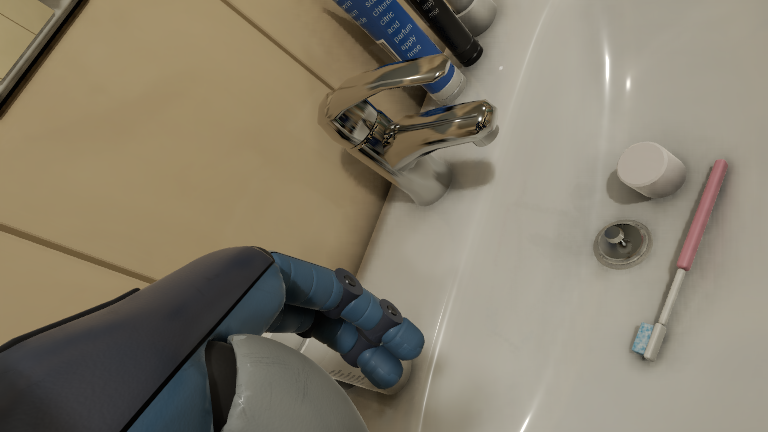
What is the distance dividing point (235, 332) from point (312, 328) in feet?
0.243

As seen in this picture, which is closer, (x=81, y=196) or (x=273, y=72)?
(x=81, y=196)

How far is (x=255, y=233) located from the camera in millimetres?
392

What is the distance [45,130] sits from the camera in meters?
0.295

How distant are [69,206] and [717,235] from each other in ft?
1.685

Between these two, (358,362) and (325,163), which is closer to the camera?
(358,362)

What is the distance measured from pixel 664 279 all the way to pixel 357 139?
29.5cm

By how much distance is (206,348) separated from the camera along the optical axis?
75 mm

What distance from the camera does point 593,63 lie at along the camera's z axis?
45.5 cm

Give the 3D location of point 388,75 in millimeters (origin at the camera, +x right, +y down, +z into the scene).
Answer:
(3, -97, 284)

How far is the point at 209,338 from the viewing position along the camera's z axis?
7.6cm

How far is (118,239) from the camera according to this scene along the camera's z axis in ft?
1.058

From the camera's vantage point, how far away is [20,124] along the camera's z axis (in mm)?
287

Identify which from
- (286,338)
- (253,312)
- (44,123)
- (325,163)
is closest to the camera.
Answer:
(253,312)

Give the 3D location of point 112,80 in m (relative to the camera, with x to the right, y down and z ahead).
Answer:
(-0.211, -0.106, 0.321)

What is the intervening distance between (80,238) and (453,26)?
1.317 ft

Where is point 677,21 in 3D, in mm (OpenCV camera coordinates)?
(287, -190, 404)

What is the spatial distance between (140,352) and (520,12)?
1.672ft

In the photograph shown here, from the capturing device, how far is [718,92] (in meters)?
0.377

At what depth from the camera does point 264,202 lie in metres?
0.398

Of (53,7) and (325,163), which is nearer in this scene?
(53,7)

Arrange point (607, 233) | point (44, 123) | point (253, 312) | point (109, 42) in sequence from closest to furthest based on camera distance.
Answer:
1. point (253, 312)
2. point (44, 123)
3. point (109, 42)
4. point (607, 233)

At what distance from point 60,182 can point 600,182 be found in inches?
19.19
